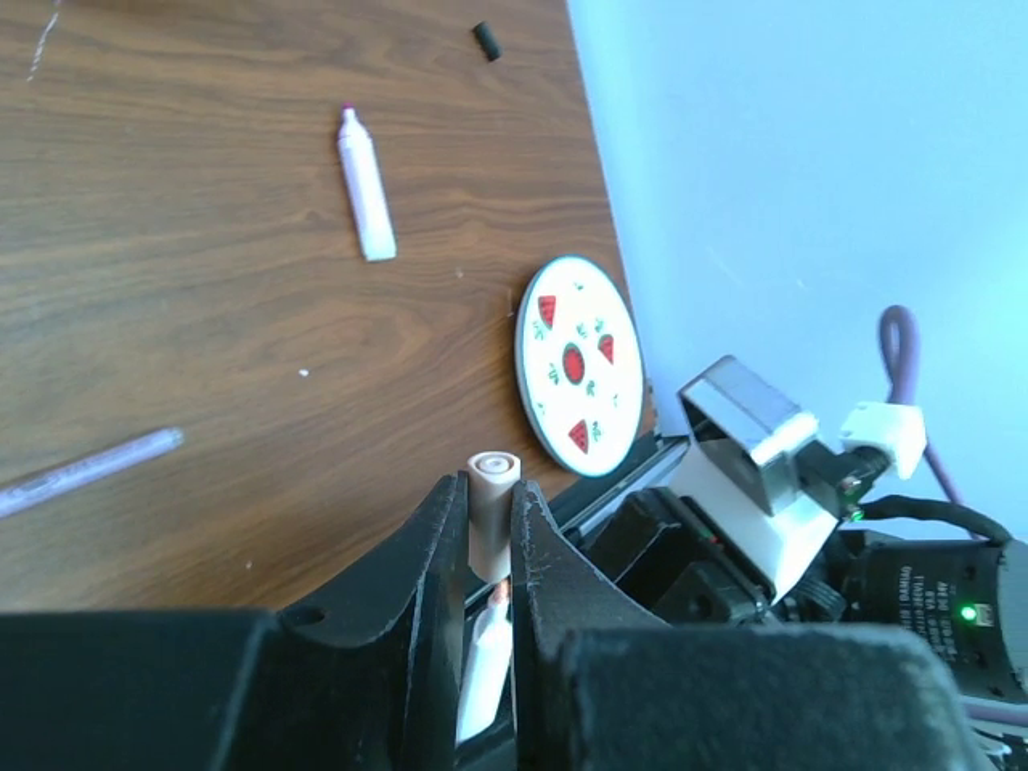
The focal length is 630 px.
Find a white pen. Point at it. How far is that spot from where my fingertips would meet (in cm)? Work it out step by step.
Where the fingertips would meet: at (489, 494), depth ≈ 14.8 cm
White pen: at (358, 159), depth ≈ 40.4 cm
Forward = object depth - fingertip depth = 40.4 - 14.8 = 25.6 cm
Right of the fingertips ≈ -9.9 cm
Down from the fingertips ≈ -17.4 cm
Straight-line distance = √(forward² + right² + down²) = √(25.6² + (-9.9)² + (-17.4)²) = 32.5 cm
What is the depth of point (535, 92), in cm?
60.8
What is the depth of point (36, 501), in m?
0.257
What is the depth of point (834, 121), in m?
0.614
